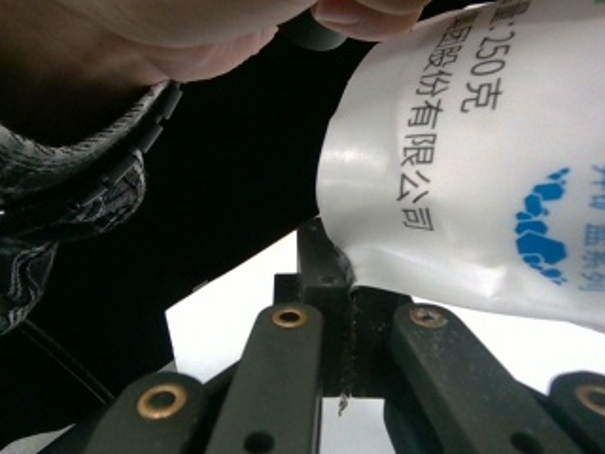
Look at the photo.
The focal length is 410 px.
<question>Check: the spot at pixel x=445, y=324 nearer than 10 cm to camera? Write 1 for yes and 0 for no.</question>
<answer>1</answer>
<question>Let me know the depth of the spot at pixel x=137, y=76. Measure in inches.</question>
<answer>roughly 4.8 in</answer>
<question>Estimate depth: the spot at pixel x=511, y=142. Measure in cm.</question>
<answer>roughly 6.4 cm</answer>
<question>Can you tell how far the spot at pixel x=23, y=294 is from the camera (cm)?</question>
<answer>roughly 22.7 cm</answer>
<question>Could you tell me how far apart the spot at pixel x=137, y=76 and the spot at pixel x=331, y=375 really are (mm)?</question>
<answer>roughly 102 mm</answer>
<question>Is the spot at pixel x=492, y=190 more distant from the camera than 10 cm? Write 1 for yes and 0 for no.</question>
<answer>0</answer>
